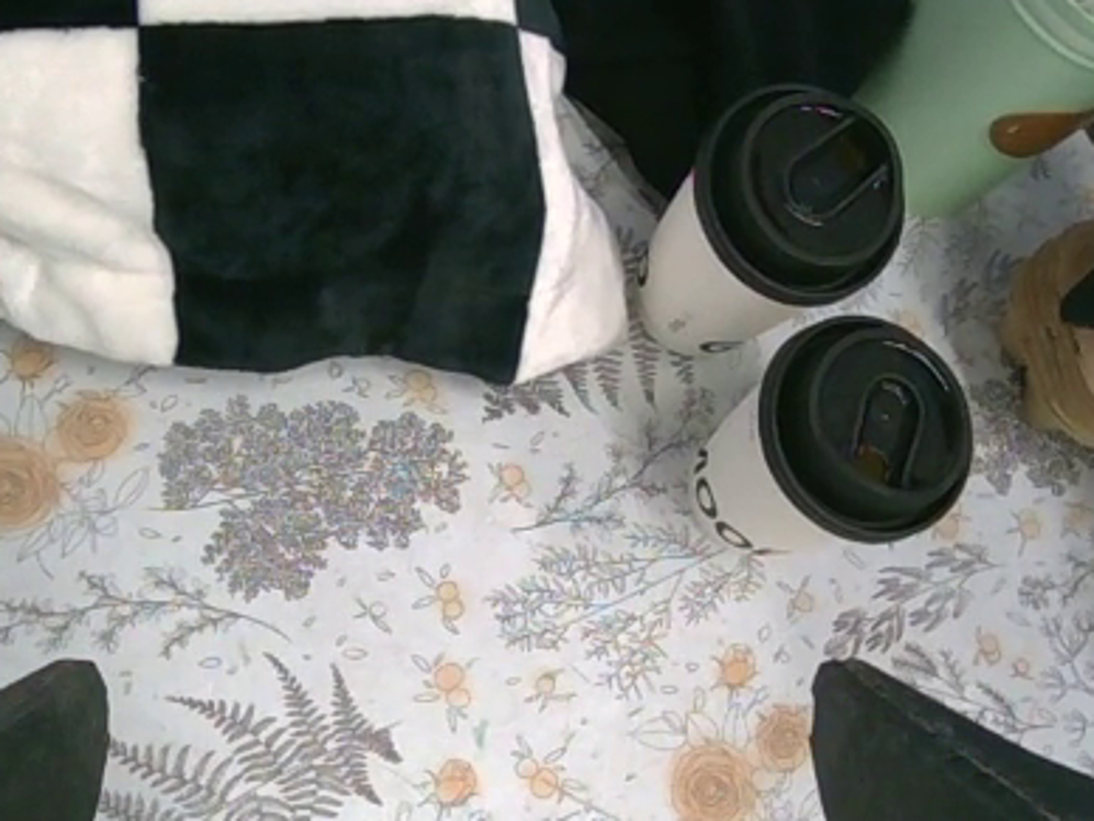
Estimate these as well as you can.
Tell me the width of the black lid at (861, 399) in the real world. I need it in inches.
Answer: 3.2in
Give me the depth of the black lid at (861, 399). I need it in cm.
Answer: 45.7cm
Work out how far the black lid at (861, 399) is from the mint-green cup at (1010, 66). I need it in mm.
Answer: 186mm
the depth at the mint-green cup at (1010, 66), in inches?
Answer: 20.6in
